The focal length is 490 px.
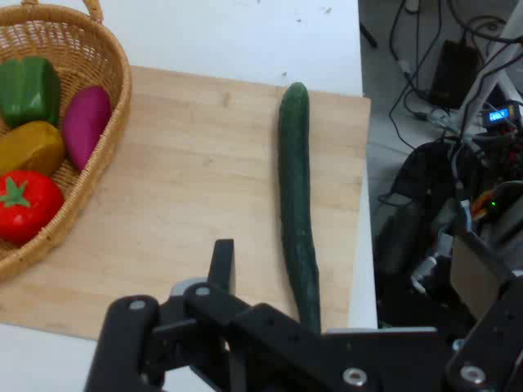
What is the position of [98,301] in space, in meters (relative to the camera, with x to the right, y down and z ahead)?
(-0.176, 0.115, 0.536)

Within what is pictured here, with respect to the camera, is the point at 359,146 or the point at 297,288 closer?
the point at 297,288

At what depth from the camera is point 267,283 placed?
545 mm

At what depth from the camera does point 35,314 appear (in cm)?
53.0

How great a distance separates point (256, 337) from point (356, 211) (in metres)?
0.492

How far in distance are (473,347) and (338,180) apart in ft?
1.671

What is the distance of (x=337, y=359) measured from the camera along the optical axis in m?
0.099

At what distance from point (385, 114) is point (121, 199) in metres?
1.385

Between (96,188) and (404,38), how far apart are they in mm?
1681

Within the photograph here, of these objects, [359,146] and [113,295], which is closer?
[113,295]

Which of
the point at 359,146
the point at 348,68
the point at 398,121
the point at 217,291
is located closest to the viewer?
the point at 217,291

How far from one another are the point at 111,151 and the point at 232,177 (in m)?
0.144

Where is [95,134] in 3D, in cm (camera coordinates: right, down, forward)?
(-19.5, -7.2, 58.1)

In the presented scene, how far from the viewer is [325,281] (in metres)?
0.549

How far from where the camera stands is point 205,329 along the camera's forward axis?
0.426 feet

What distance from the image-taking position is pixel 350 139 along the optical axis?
632 millimetres

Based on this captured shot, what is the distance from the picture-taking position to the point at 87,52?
25.90 inches

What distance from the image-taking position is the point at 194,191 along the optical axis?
23.55 inches

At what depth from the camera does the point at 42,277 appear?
1.797 ft

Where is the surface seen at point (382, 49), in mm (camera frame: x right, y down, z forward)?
(469, -569, 1933)

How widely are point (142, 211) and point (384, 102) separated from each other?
1417 mm

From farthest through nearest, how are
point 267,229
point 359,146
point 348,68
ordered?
point 348,68 > point 359,146 > point 267,229
